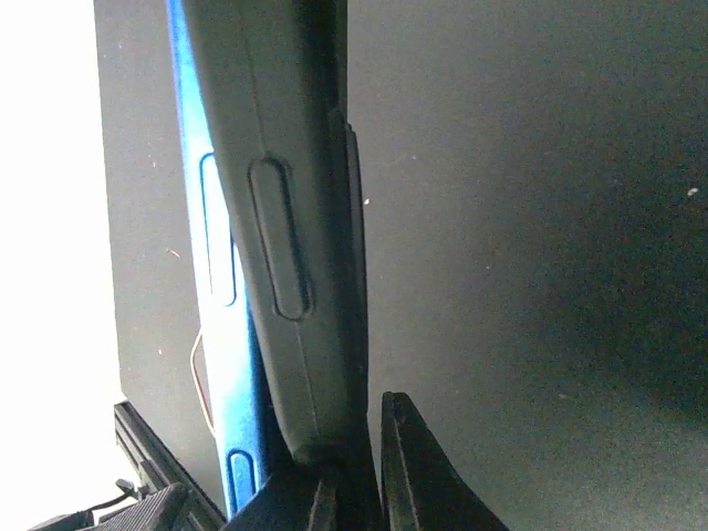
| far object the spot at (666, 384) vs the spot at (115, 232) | the spot at (115, 232) |
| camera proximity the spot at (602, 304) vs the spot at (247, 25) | the spot at (247, 25) |
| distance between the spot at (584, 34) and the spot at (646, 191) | 4.6 cm |
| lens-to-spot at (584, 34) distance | 11.5 cm |
